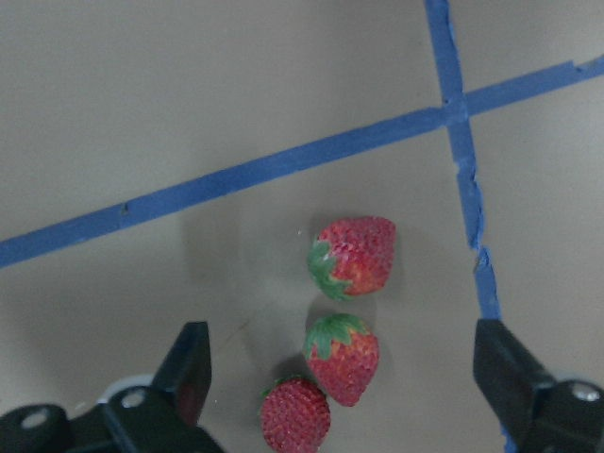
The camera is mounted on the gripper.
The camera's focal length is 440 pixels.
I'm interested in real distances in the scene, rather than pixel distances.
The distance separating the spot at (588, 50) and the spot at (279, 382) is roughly 19.2cm.
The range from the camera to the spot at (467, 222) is 19.4cm.
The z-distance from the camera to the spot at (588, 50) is 18.2cm.
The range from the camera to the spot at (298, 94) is 16.8cm.
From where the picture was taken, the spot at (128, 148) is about 16.4cm away.
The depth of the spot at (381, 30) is 16.7cm.
